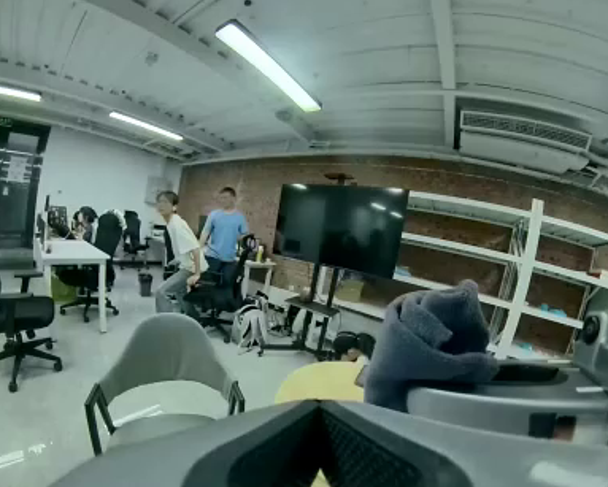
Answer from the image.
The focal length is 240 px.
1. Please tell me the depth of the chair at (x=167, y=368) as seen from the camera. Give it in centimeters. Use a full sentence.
The chair at (x=167, y=368) has a depth from the camera of 76.6 cm.
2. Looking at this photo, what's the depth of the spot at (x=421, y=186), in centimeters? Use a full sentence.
The distance between the lens and the spot at (x=421, y=186) is 268.8 cm.
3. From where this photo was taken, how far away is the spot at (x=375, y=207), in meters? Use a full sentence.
Measured from the camera, the spot at (x=375, y=207) is 1.712 m away.
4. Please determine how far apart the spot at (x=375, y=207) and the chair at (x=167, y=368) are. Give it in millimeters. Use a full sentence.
From the spot at (x=375, y=207) to the chair at (x=167, y=368) it is 1591 mm.
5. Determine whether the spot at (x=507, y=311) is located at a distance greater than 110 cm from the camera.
Yep.
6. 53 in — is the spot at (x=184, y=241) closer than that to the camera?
Nope.
